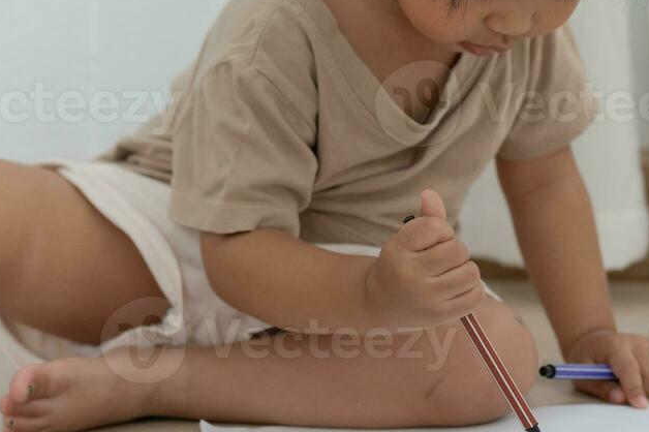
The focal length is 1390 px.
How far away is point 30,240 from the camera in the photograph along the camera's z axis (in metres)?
0.92

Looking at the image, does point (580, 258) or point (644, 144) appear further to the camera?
point (644, 144)

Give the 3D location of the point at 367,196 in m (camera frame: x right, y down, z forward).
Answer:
(0.03, -0.01, 0.96)

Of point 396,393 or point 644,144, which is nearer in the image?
point 396,393

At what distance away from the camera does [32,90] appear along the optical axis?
1.27 meters

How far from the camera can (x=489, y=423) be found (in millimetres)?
908

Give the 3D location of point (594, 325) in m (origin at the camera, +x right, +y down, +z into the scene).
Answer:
(0.19, 0.08, 1.02)

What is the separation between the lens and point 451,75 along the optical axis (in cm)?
92

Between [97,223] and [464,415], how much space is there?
27 cm

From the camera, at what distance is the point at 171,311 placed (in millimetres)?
944

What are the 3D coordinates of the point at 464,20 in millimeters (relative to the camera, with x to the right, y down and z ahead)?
(78, -110, 783)

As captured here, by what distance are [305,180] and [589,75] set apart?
417 mm

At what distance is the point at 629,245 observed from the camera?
1.25 metres

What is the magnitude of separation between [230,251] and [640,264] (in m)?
0.58

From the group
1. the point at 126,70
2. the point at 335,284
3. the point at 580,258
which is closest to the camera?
the point at 335,284

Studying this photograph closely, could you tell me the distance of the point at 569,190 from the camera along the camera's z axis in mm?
1046

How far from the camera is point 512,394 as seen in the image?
2.67ft

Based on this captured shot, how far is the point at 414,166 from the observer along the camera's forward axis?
3.10 feet

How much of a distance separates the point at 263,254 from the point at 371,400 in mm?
124

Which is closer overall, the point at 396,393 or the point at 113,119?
the point at 396,393

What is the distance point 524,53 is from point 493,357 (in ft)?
0.86

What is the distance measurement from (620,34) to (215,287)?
0.49m

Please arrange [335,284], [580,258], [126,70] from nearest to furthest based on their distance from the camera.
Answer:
[335,284], [580,258], [126,70]
